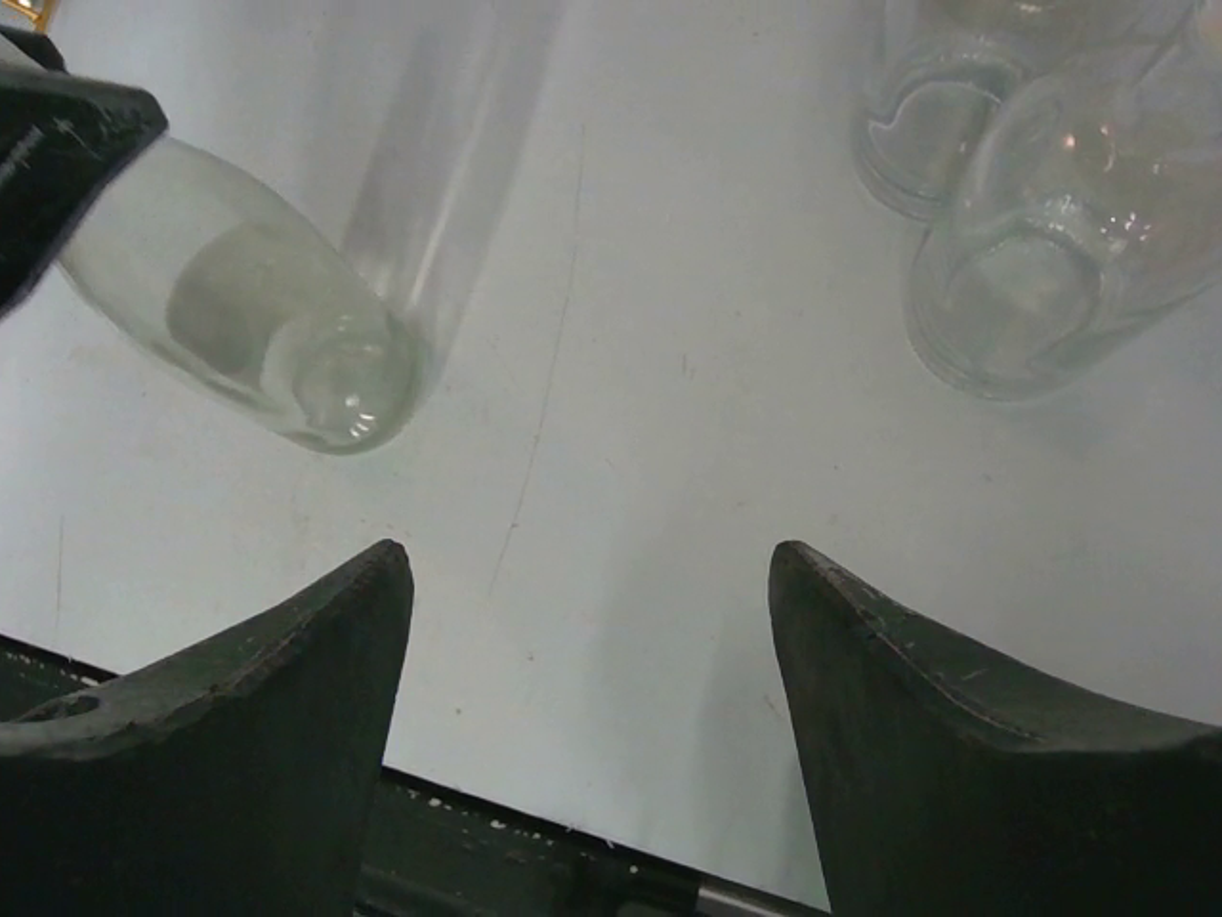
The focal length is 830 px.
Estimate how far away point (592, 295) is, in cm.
43.2
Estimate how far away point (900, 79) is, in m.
0.425
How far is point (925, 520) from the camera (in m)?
0.385
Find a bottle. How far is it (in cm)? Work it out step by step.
Location: (1114, 205)
Edges: (1072, 62), (1218, 276)
Size in the image = sqrt((1218 - 1072)^2 + (276 - 62)^2) = 259 px
Actual size: about 8.2 cm
Depth = focal length * actual size / size in the image = 830 * 8.2 / 259 = 26.3 cm
